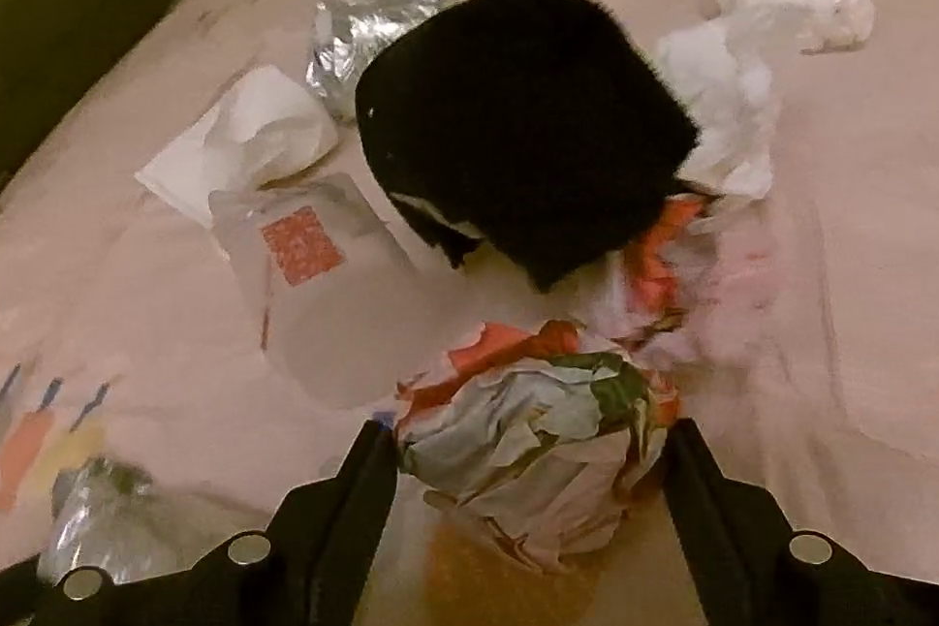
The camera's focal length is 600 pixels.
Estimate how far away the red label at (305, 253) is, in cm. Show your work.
Actual span: about 1.8 cm
Opposite edges: (285, 216), (318, 276)
Apparent span = sqrt((318 - 285)^2 + (276 - 216)^2) = 68 px
Depth = focal length * actual span / apparent span = 600 * 1.8 / 68 = 15.9 cm
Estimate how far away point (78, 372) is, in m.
0.22
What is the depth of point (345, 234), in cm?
15.0
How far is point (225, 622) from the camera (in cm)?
6.0
